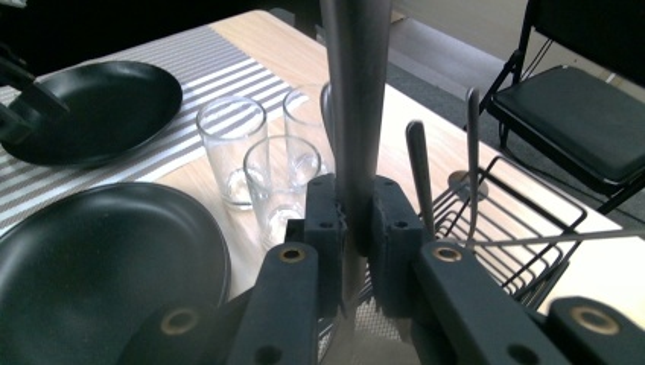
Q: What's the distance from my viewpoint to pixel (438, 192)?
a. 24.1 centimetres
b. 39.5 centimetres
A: b
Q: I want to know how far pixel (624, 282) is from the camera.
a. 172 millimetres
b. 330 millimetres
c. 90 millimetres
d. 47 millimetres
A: b
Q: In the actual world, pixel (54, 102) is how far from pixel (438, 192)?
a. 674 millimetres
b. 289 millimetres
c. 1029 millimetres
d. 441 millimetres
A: d
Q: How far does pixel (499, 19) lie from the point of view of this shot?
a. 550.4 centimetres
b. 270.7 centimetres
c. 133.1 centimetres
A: c
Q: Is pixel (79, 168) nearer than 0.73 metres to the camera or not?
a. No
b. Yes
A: b
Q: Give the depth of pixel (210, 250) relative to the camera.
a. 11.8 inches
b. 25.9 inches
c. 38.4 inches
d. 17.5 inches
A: a
